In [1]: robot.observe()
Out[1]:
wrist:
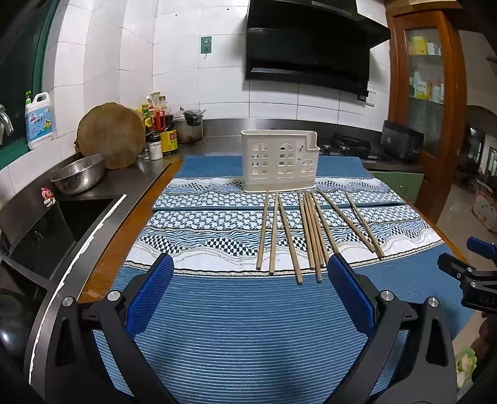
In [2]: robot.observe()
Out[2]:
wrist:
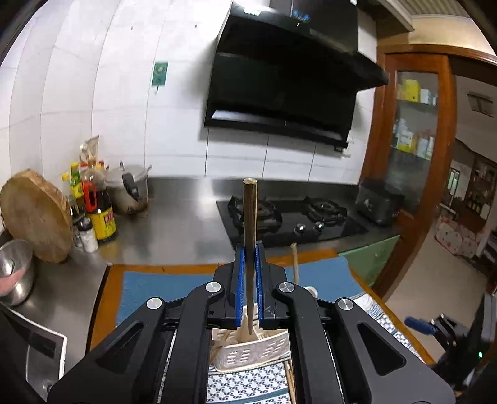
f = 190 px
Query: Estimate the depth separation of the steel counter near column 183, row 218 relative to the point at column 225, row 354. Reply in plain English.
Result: Just about 599 mm.
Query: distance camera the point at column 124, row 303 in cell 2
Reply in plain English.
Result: Estimated at 334 mm.
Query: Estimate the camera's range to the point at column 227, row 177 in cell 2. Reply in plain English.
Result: Roughly 1024 mm.
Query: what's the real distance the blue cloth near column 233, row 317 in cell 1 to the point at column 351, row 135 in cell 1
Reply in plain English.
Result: Roughly 1459 mm.
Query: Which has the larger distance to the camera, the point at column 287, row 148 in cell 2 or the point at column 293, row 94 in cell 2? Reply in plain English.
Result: The point at column 287, row 148 in cell 2 is more distant.
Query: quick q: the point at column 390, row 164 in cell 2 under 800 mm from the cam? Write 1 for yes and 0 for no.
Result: 0
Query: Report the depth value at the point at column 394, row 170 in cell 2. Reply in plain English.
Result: The point at column 394, row 170 in cell 2 sits about 1102 mm away.
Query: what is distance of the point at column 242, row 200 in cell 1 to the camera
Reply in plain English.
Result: The camera is 430 mm from the point at column 242, row 200 in cell 1.
